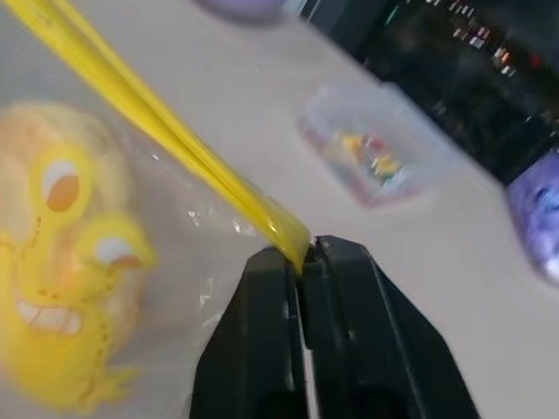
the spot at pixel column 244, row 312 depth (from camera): 7.3 centimetres.
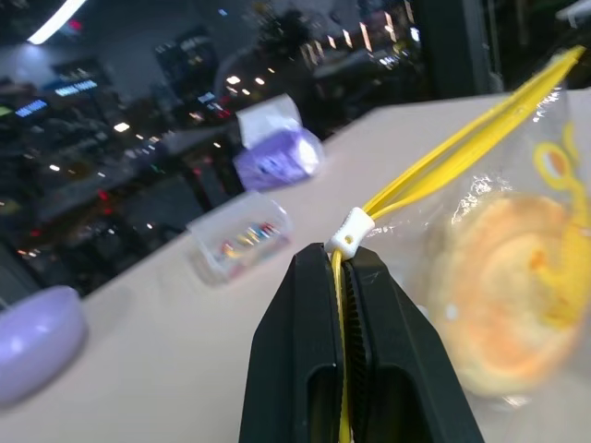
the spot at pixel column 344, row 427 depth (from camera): 6.6 centimetres.
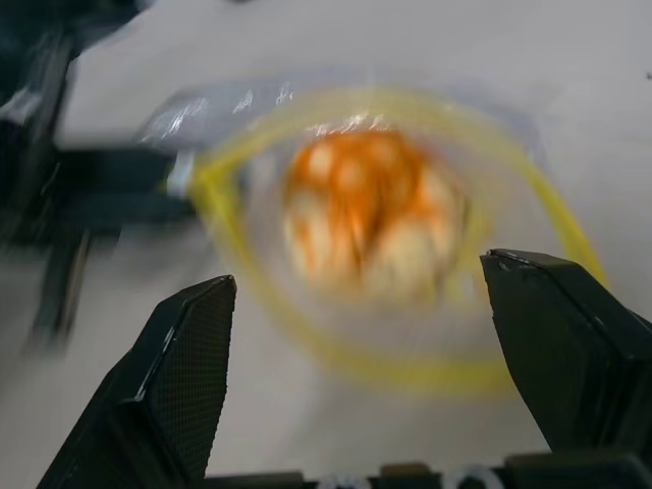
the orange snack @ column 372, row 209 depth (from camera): 19.7 centimetres.
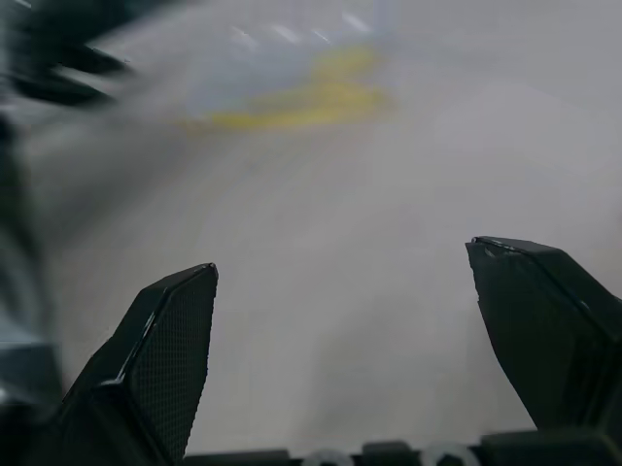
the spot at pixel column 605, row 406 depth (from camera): 6.1 centimetres.
